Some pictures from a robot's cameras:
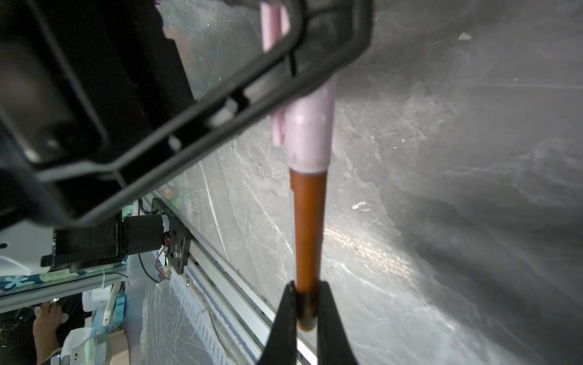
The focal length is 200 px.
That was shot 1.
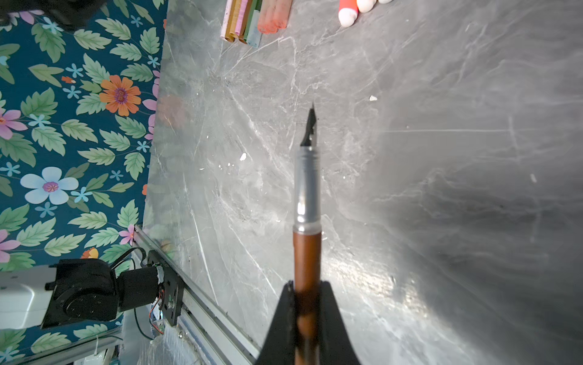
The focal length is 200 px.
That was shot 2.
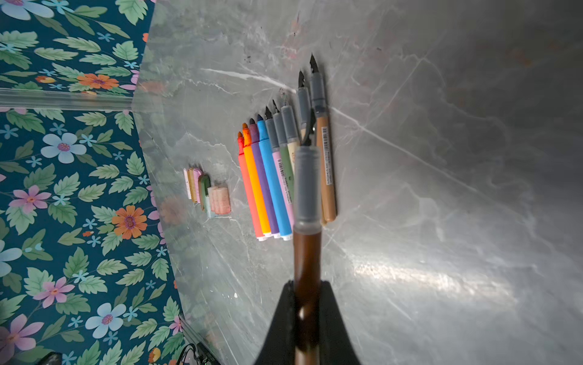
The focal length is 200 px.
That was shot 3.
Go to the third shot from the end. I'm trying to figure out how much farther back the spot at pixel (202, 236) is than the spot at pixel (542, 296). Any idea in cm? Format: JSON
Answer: {"result_cm": 23}
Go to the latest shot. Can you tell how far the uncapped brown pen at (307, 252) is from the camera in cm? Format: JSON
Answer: {"result_cm": 8}
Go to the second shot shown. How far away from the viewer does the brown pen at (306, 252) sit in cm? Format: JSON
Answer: {"result_cm": 8}
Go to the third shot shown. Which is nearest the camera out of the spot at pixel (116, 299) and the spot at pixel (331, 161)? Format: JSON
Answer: {"result": "spot at pixel (331, 161)"}
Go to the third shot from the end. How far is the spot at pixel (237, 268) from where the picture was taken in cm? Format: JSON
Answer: {"result_cm": 26}
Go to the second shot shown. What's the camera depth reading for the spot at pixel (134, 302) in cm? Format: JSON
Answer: {"result_cm": 36}
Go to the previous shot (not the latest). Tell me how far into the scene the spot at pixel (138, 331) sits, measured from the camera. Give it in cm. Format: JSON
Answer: {"result_cm": 49}
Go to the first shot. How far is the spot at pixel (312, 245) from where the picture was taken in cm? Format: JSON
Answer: {"result_cm": 8}
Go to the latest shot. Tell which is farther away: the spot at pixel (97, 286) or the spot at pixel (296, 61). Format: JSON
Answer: {"result": "spot at pixel (97, 286)"}
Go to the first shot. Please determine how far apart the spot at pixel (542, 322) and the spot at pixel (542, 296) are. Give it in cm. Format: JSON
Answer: {"result_cm": 1}
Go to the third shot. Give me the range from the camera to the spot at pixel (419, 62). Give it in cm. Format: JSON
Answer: {"result_cm": 12}
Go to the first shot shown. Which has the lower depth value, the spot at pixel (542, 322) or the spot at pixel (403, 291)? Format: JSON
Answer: {"result": "spot at pixel (542, 322)"}
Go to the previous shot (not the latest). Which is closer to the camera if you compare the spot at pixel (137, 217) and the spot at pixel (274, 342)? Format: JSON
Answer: {"result": "spot at pixel (274, 342)"}
